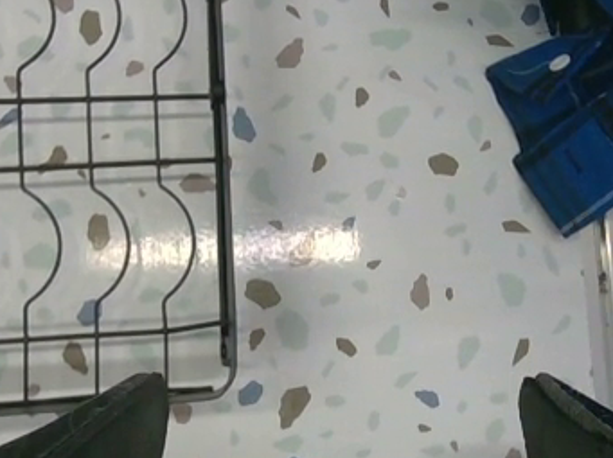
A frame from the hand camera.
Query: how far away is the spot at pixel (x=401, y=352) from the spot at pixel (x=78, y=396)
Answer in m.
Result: 0.185 meters
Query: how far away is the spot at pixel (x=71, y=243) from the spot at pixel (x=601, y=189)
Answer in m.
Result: 0.308 meters
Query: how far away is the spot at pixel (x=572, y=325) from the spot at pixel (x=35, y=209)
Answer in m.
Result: 0.326 meters
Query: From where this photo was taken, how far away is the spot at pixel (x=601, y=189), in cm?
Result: 41.4 centimeters
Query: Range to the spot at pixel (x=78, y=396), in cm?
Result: 38.9 centimeters
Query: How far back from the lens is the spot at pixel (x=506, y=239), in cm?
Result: 43.3 centimeters
